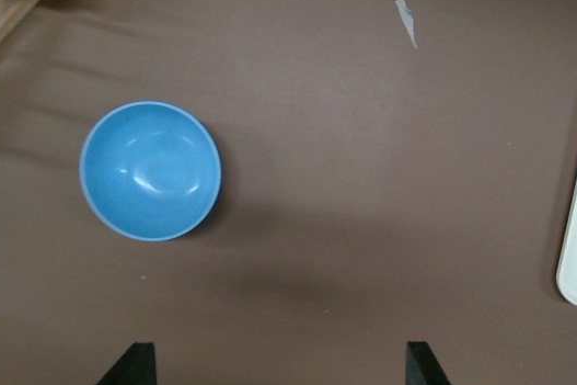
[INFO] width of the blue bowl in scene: 13.4 cm.
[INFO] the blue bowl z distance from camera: 44.3 cm.
